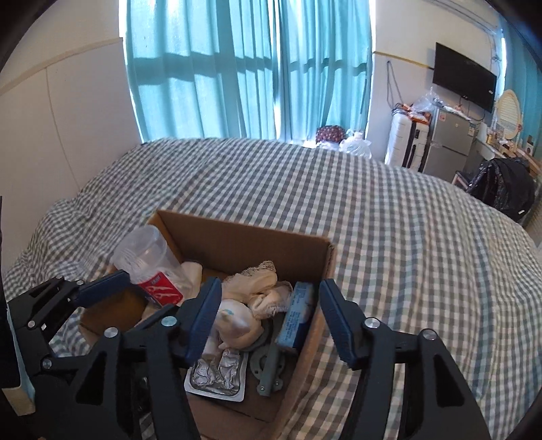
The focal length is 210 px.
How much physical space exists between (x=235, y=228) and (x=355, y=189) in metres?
0.266

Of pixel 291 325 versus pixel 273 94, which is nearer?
pixel 291 325

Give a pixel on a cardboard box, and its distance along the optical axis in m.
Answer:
[237,244], 0.225 m

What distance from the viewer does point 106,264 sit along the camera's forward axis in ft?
0.951

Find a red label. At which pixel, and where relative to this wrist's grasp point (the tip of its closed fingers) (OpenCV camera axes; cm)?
[162,289], offset (-11.3, 2.7, 5.9)

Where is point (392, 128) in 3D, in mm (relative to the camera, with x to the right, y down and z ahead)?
(1048, -862, 1436)

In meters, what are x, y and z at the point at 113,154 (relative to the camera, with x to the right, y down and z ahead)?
(-0.590, -0.274, 0.582)

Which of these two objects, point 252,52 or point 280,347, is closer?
point 280,347

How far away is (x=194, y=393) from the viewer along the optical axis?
16.6 centimetres

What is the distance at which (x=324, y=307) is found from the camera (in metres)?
0.102

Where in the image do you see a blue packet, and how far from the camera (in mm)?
(294,311), 195 mm

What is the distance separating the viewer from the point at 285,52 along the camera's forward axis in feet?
4.920

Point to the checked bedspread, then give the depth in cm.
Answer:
[406, 237], 28.5 cm

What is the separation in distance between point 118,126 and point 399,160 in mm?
1833

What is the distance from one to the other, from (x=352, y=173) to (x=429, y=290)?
27.7 centimetres

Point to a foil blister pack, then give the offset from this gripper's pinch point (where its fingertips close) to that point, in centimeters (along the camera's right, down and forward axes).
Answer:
[216,372], offset (-6.1, 12.3, 5.5)

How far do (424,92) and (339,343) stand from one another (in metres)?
2.140

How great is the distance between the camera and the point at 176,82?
2.600ft

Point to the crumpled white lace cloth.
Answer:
[260, 282]

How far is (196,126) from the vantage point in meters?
1.025

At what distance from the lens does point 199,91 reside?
0.932 metres

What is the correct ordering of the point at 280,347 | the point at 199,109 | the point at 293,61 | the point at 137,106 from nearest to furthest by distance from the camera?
the point at 280,347
the point at 137,106
the point at 199,109
the point at 293,61

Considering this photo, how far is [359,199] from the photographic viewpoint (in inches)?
14.06
